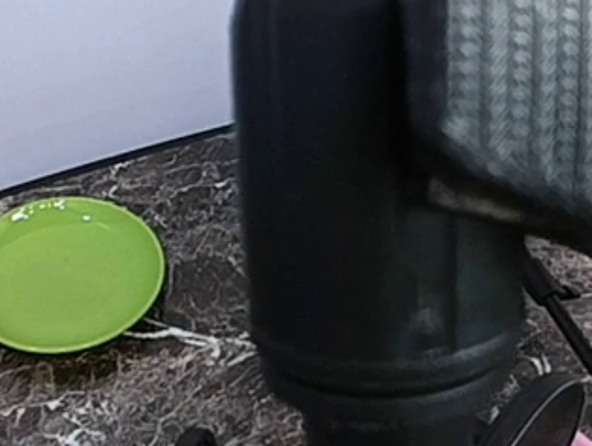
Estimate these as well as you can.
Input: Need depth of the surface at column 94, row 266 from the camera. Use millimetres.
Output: approximately 459 mm
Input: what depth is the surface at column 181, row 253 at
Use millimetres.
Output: approximately 493 mm
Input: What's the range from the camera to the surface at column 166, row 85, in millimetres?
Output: approximately 591 mm
